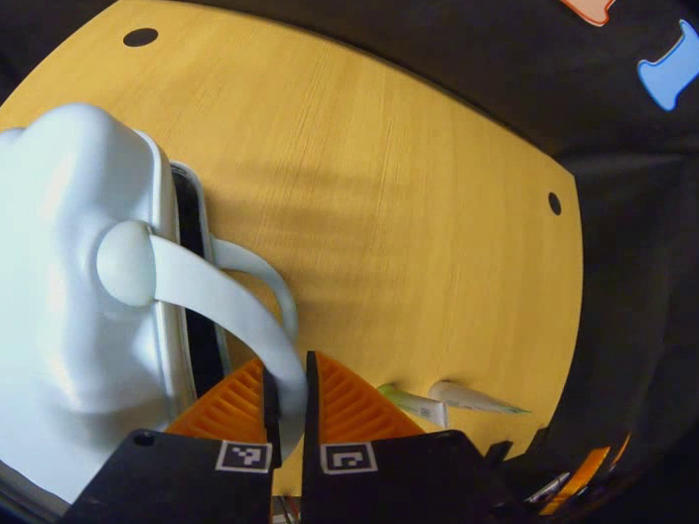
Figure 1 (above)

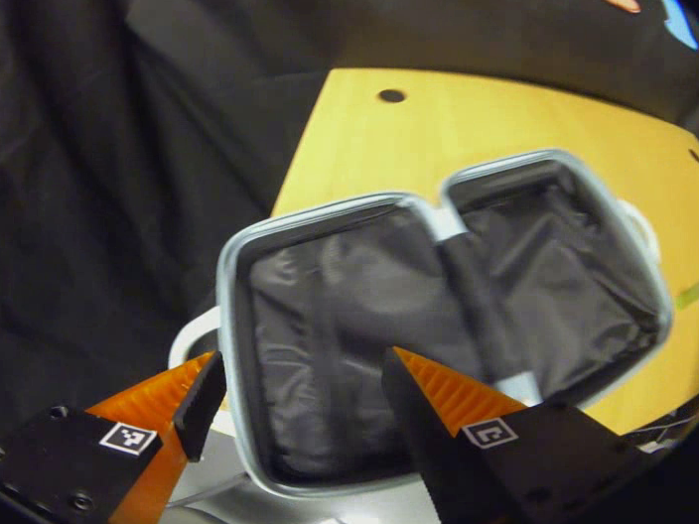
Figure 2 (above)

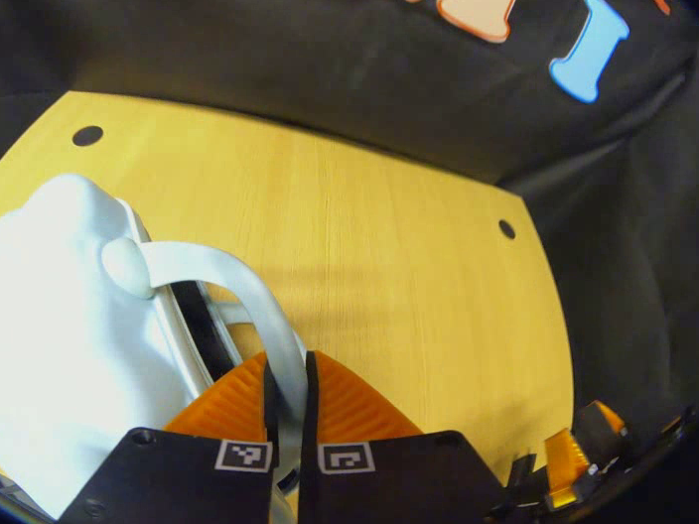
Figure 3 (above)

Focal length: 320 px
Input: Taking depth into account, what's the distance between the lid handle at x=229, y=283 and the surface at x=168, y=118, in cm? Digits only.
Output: 46.1
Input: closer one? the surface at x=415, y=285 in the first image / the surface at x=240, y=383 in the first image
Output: surface at x=240, y=383 in the first image
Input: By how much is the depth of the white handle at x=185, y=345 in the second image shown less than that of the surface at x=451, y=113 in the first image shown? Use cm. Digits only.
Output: 20.3
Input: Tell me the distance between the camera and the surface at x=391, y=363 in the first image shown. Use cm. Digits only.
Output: 35.7
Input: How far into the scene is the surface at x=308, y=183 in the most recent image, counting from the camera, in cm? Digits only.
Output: 46.3
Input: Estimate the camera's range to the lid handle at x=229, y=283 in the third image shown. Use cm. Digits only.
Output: 13.1
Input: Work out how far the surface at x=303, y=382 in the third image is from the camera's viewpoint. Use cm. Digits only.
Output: 11.8
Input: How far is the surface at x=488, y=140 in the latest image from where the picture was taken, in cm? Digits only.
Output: 54.3
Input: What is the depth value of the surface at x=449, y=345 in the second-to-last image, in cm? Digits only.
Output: 25.8
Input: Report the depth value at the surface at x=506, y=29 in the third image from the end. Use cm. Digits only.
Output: 28.3
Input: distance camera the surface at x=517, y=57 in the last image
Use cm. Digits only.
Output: 35.0
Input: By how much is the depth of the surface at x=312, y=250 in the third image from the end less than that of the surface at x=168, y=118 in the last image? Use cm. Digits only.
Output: 7.9
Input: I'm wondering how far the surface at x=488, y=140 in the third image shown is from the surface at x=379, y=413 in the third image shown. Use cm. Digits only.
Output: 61.0
